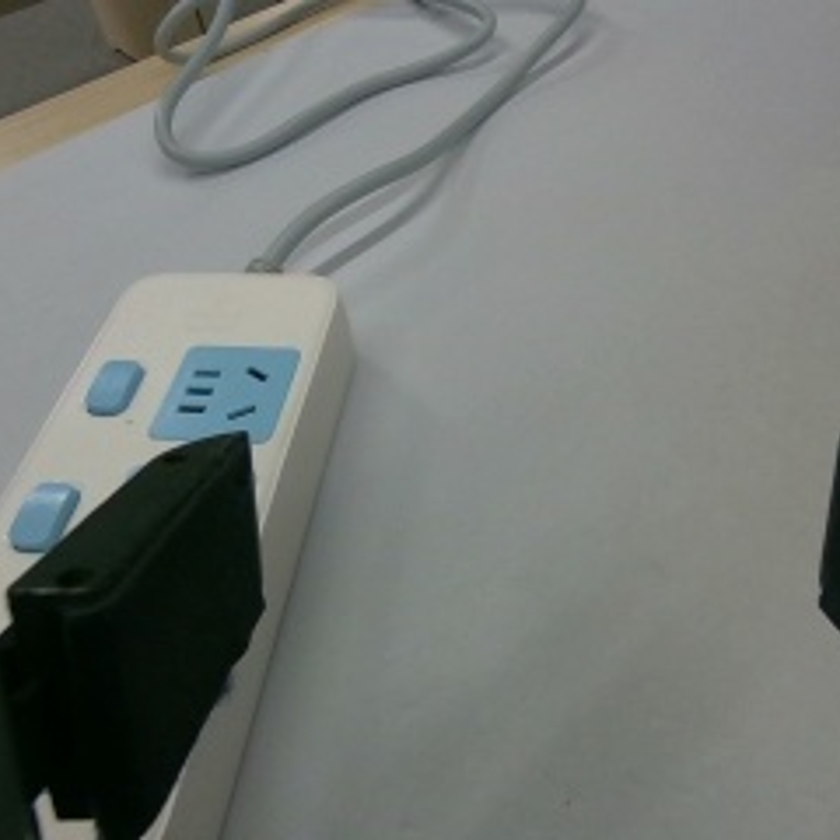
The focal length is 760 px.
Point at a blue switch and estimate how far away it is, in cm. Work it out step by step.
Position in the image: (47, 509)
Edge pixels: (26, 550), (59, 485)
Span in the image = √((59 − 26)² + (550 − 485)²) = 73 px
Actual span ≈ 1.7 cm
Depth = focal length × actual span / span in the image = 760 × 1.7 / 73 = 17.7 cm
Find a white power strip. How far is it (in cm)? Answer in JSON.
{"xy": [218, 358], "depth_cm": 21.4}
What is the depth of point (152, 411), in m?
0.203
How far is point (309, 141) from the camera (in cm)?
34.5
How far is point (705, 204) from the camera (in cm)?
29.8
